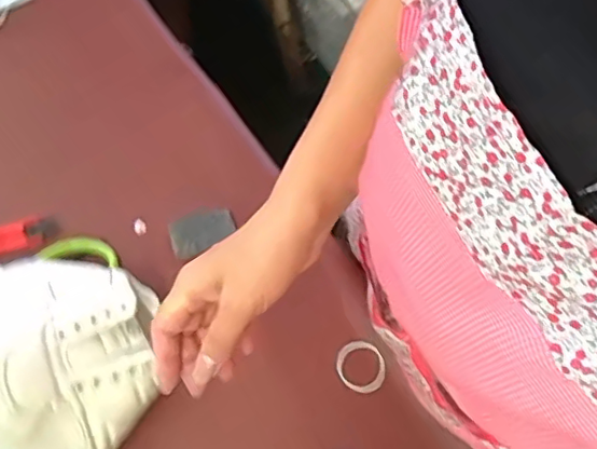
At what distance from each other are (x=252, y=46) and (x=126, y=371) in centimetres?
107.6

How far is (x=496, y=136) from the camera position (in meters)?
0.23

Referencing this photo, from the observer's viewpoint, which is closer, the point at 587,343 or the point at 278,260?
the point at 587,343

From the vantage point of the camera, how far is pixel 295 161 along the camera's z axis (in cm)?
43.5

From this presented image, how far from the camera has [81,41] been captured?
1.03 meters

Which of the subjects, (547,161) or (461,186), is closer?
(547,161)

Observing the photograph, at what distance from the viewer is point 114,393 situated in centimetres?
54.5

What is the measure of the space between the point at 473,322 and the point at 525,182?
12.0 cm

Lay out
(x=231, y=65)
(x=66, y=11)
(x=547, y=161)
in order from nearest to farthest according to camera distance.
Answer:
1. (x=547, y=161)
2. (x=66, y=11)
3. (x=231, y=65)

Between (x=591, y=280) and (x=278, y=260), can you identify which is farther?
(x=278, y=260)

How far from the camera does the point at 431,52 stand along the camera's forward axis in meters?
0.25

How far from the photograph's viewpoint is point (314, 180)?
0.42 m

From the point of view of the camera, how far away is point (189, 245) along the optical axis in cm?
67.0

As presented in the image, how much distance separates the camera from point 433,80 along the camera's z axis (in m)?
0.26

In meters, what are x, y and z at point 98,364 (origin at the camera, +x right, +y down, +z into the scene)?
(-0.167, 0.117, 0.538)

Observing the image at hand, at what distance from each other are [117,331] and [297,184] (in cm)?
23.8

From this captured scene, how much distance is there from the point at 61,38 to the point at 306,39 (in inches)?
25.54

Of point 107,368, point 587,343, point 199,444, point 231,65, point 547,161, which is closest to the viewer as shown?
point 547,161

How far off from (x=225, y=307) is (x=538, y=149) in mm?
259

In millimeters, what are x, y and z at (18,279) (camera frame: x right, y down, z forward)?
(-250, 48, 575)

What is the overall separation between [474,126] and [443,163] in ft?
0.10

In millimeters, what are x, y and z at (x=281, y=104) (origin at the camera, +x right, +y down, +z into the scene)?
(-40, -296, 1529)

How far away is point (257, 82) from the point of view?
59.35 inches
